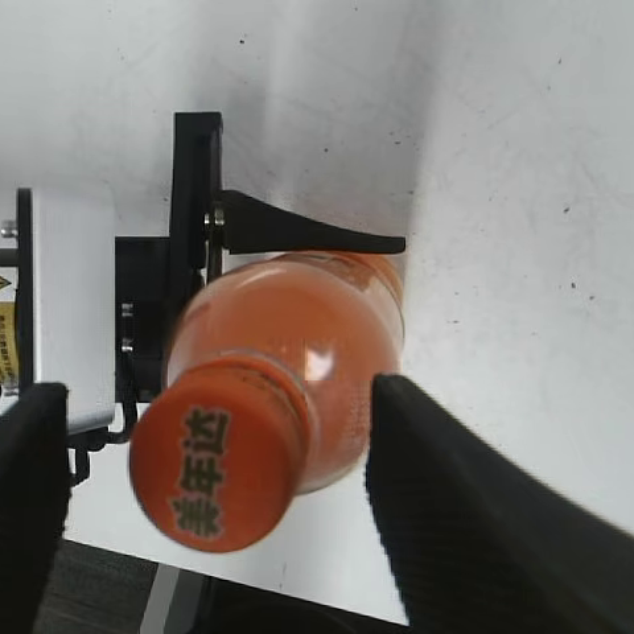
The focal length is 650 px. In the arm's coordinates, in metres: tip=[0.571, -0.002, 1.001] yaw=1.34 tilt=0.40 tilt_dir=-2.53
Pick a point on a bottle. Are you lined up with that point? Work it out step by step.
Bottle: pixel (316, 337)
Spot straight below the gripper: (220, 428)
Offset right in the image: about 0.014 m
Offset up in the image: about 0.011 m
Image right, in the arm's axes = (cos(yaw), sin(yaw)) = (cos(1.34), sin(1.34)) = (0.229, 0.973)
Image up, in the arm's axes = (-sin(yaw), cos(yaw)) = (-0.973, 0.229)
Move = offset right * image right + offset up * image up = 0.014 * (0.229, 0.973) + 0.011 * (-0.973, 0.229) = (-0.007, 0.016) m
Target = tip + move = (0.571, -0.002) + (-0.007, 0.016) = (0.564, 0.014) m
Distance to move = sqrt((-0.007)^2 + 0.016^2) = 0.017 m
Lined up (within 0.02 m)? 0.017 < 0.02, so yes
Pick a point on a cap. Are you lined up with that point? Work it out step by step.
Cap: pixel (218, 469)
Spot straight below the gripper: (220, 428)
Offset right in the image: about 0.004 m
Offset up in the image: about -0.001 m
Image right, in the arm's axes = (cos(yaw), sin(yaw)) = (cos(1.34), sin(1.34)) = (0.229, 0.973)
Image up, in the arm's axes = (-sin(yaw), cos(yaw)) = (-0.973, 0.229)
Move = offset right * image right + offset up * image up = 0.004 * (0.229, 0.973) + (-0.001) * (-0.973, 0.229) = (0.002, 0.004) m
Target = tip + move = (0.571, -0.002) + (0.002, 0.004) = (0.573, 0.002) m
Distance to move = sqrt(0.002^2 + 0.004^2) = 0.004 m
Lined up (within 0.02 m)? 0.004 < 0.02, so yes
